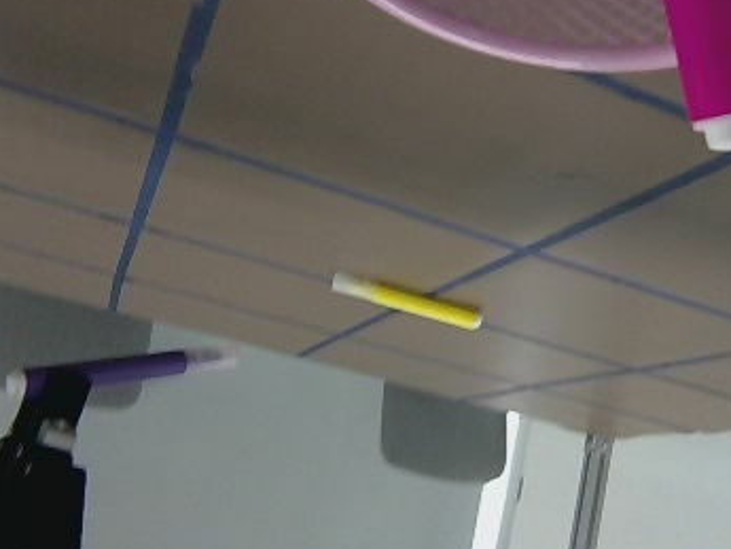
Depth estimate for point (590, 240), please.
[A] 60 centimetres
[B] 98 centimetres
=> A
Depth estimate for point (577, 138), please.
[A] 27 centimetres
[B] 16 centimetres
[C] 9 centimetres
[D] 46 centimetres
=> D
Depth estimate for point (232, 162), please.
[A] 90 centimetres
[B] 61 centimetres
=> B
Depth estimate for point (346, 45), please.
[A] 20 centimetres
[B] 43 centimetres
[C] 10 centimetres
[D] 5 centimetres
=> B
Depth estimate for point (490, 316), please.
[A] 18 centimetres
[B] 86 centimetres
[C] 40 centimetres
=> B
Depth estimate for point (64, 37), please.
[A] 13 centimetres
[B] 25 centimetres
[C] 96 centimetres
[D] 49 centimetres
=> D
